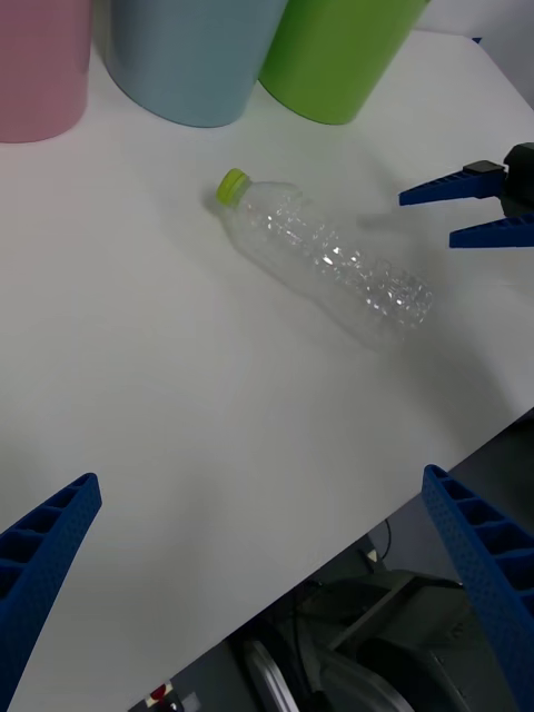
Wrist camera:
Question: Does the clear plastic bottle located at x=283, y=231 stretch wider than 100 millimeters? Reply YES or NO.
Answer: NO.

